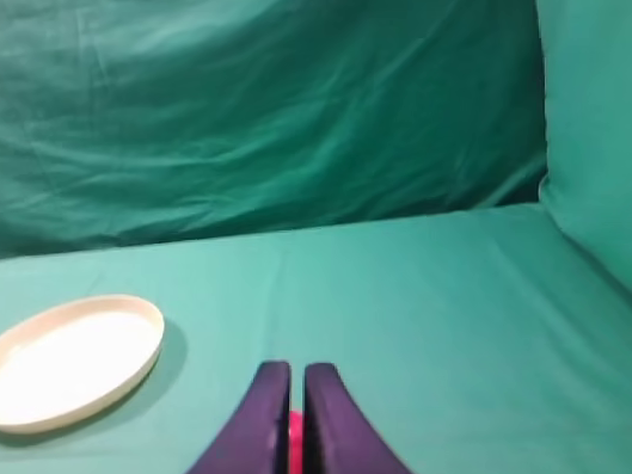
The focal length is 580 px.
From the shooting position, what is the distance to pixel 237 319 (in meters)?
0.594

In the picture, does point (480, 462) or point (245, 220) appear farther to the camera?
point (245, 220)

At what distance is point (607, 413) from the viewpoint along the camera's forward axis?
421mm

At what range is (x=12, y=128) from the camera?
747 millimetres

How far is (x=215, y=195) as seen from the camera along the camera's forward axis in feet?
2.560

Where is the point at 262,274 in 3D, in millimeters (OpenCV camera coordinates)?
(-62, 43, 669)

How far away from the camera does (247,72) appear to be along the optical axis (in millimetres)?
707

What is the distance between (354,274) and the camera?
64.0 cm

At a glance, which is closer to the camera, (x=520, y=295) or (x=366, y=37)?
(x=520, y=295)

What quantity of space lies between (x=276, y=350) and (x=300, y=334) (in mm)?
29

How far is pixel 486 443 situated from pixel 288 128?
1.490ft

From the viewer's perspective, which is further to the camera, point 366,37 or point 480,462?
point 366,37

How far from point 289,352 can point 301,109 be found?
328mm

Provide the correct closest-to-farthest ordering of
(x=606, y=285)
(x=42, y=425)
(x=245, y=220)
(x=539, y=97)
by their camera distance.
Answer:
(x=42, y=425), (x=606, y=285), (x=539, y=97), (x=245, y=220)

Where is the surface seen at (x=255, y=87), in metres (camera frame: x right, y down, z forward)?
(-0.075, -0.182, 0.716)

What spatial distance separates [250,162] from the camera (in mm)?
759

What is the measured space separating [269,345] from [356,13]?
38.9 cm

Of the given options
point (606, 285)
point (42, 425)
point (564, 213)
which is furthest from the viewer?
point (564, 213)

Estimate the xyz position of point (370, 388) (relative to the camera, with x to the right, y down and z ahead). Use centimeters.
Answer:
(4.4, 12.3, 47.6)

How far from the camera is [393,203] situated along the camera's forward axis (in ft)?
2.550

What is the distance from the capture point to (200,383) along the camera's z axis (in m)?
0.509

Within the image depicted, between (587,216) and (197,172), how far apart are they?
0.460 m

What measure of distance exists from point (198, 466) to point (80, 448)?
17.29 inches
